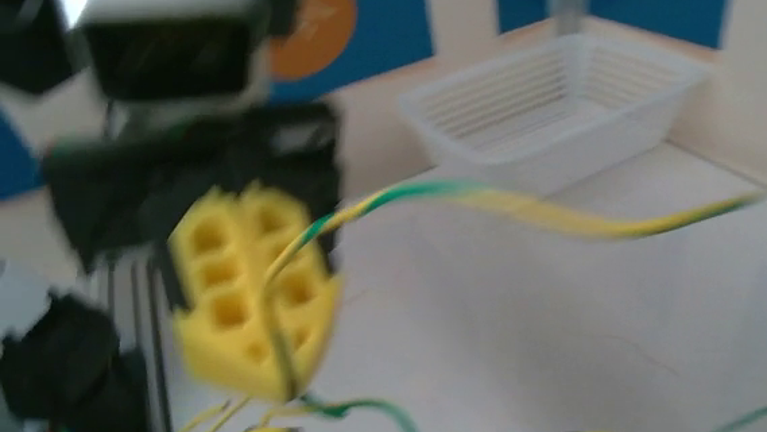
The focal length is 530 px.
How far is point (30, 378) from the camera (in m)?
0.392
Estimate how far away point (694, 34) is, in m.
0.663
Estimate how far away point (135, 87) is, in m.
0.140
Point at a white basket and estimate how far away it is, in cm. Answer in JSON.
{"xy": [531, 120], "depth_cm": 84.0}
